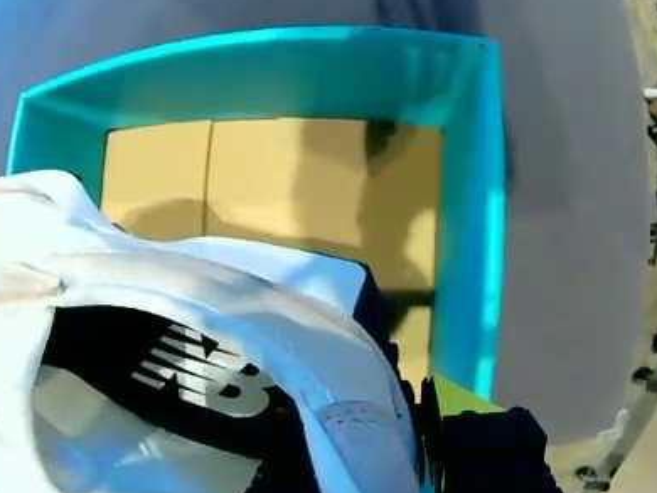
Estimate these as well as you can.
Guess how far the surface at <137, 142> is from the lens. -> 33.2 cm
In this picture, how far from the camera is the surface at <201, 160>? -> 32.1 cm
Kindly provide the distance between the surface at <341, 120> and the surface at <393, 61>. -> 11.9 cm
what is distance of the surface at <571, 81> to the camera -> 26.5 cm
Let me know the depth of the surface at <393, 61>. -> 18.5 cm
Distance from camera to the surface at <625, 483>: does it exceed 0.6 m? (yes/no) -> yes
